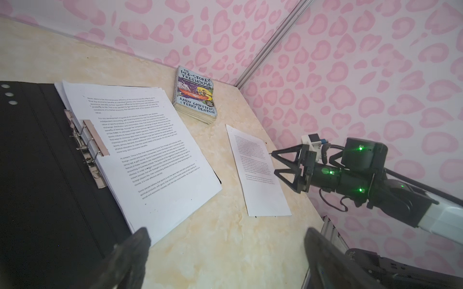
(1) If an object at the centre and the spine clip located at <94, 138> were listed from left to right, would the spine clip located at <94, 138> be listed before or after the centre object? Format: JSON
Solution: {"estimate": "before"}
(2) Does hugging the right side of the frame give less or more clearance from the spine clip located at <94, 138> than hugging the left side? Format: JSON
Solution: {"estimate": "more"}
